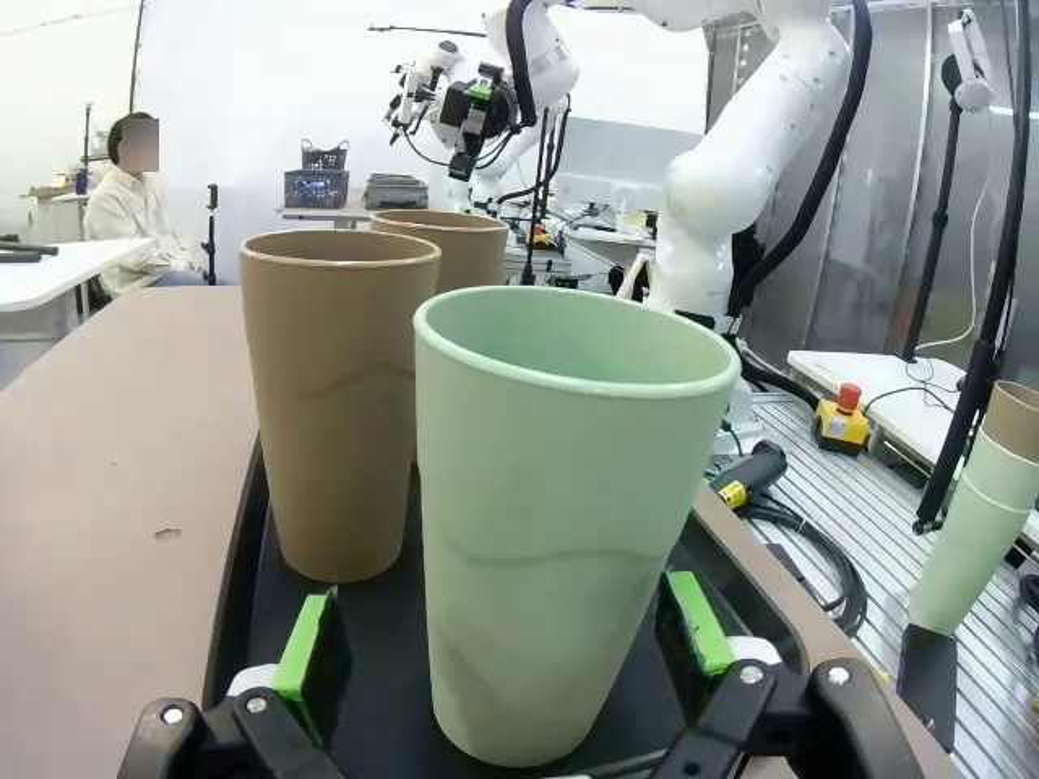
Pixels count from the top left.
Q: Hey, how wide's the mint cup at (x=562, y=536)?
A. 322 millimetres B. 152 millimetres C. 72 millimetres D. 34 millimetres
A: C
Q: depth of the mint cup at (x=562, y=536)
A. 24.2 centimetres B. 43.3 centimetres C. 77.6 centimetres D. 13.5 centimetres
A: D
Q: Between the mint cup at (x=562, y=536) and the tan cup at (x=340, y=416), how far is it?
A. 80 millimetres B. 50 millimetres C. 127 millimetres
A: C
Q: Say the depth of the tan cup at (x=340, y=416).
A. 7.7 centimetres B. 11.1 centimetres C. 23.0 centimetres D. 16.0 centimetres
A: C
